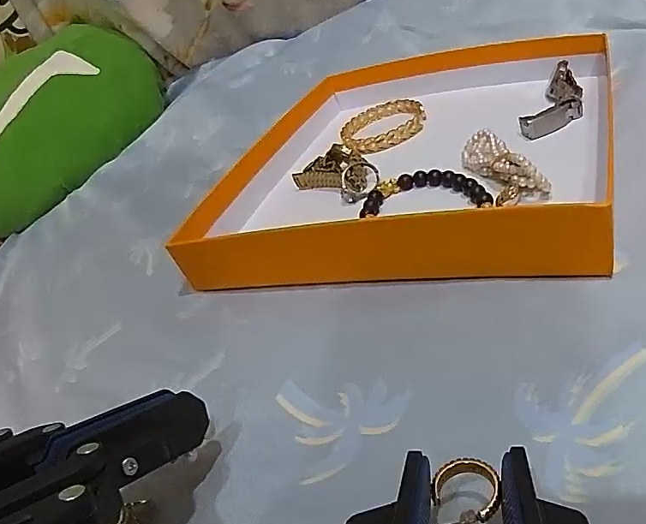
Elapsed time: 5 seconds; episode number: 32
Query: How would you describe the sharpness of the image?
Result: Somewhat soft and grainy.
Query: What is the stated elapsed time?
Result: 5 seconds
Query: Depth of the spot at (312,523) from the viewer? Answer in centimetres.
Result: 14.4
Query: The orange tray at (396,256) is how far from the camera? Answer in centimetres.
Result: 20.5
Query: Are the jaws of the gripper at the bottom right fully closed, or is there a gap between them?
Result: There is a gap between them.
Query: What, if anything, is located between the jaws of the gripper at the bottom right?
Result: A gold-coloured ring is between the jaws.
